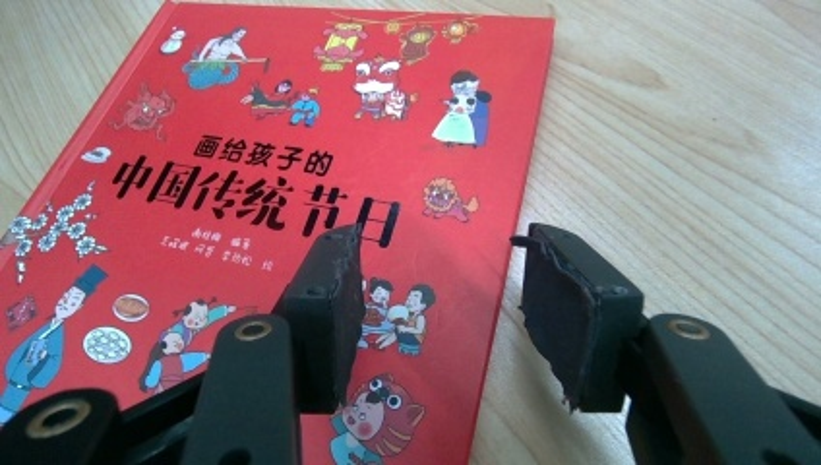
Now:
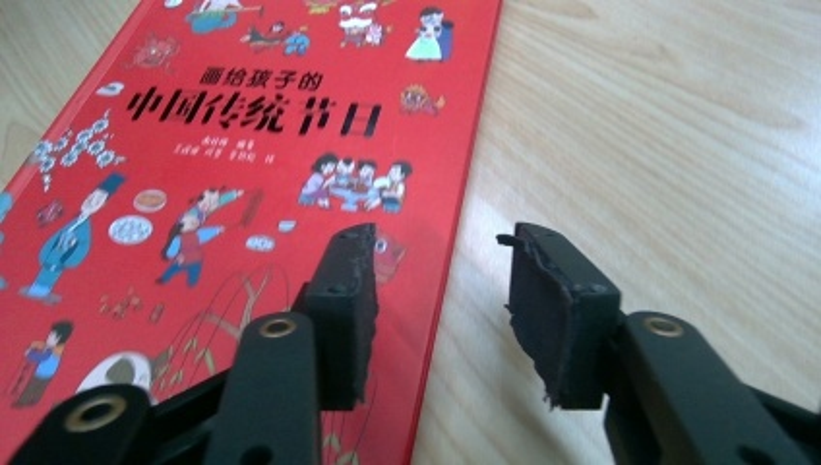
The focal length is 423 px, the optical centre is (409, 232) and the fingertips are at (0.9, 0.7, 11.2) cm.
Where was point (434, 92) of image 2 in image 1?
[465, 189]
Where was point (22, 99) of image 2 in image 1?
[8, 152]
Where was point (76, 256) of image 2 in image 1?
[45, 374]
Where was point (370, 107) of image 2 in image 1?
[388, 205]
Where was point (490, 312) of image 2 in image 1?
out of view
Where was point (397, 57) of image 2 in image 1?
[422, 137]
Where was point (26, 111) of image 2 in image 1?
[11, 167]
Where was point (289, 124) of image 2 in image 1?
[292, 220]
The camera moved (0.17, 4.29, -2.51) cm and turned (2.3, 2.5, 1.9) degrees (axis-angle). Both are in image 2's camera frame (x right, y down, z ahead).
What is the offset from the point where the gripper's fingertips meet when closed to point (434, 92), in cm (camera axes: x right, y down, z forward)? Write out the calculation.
Match in image 1: (465, 189)
Lens distortion: small
Corrected for the turn = (465, 189) rotated by (-2.3, -2.5, -1.9) degrees = (445, 205)
Disparity in y = 205 − 92 = 113 px
Pixels from centre = 205 − 232 = -27 px
Depth = (focal length × move down − pixels from centre × move ahead) / disparity = (423 × 4.29 − (-27) × (-2.51)) / 113 = (1814.67 − 67.77) / 113 = 1746.9 / 113 = 15.5 cm
Right of the camera = (x − centre x) × depth / focal length = (434 − 409) × 15.5 / 423 = 0.9 cm
Down from the camera = (y − centre y) × depth / focal length = (92 − 232) × 15.5 / 423 = -5.1 cm
Offset = (right, down, depth) − fingertips = (0.9, -5.1, 15.5) − (0.9, 0.7, 11.2) = (0.0, -5.8, 4.3) cm
Would the fingertips close on that exact spot? no
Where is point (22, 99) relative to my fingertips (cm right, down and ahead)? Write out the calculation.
Match in image 1: (8, 152)
Lens distortion: small
Corrected for the turn = (8, 152) rotated by (-2.3, -2.5, -1.9) degrees = (-28, 180)
Disparity in y = 180 − 99 = 81 px
Pixels from centre = 180 − 232 = -52 px
Depth = (focal length × move down − pixels from centre × move ahead) / disparity = (423 × 4.29 − (-52) × (-2.51)) / 81 = (1814.67 − 130.52) / 81 = 1684.15 / 81 = 20.8 cm
Right of the camera ≈ -19.2 cm
Down from the camera ≈ -6.5 cm
Offset = (right, down, depth) − fingertips = (-19.2, -6.5, 20.8) − (0.9, 0.7, 11.2) = (-20.1, -7.2, 9.6) cm
Would the fingertips close on that exact spot? no
